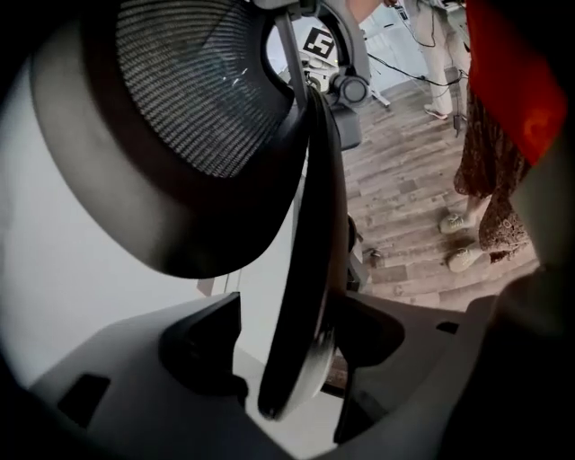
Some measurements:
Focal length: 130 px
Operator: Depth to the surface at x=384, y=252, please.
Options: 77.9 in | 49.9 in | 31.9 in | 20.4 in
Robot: 31.9 in
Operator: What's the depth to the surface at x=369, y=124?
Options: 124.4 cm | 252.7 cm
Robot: 124.4 cm
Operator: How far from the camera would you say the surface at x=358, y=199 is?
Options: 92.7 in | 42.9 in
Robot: 42.9 in
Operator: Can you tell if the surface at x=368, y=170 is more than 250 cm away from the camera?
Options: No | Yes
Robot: No
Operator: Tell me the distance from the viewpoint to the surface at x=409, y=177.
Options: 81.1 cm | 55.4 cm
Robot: 81.1 cm
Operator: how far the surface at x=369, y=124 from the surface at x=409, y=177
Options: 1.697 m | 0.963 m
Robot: 0.963 m
